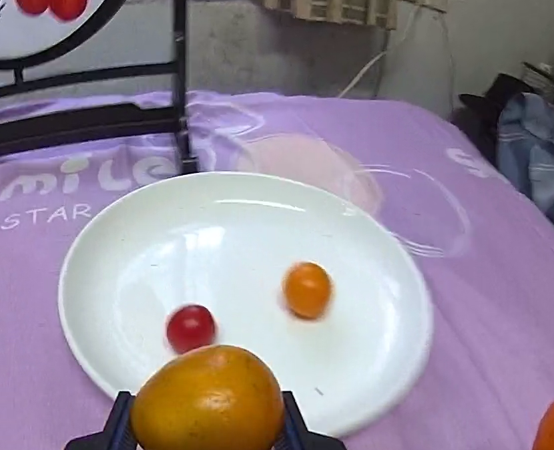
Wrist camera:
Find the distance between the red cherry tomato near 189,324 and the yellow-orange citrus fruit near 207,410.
15.0 centimeters.
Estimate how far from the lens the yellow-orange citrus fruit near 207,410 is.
8.7 centimeters.
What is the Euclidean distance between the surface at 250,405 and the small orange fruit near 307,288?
18.3 centimeters.
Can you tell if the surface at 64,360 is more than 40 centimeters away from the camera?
No.
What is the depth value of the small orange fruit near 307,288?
27.2 centimeters.
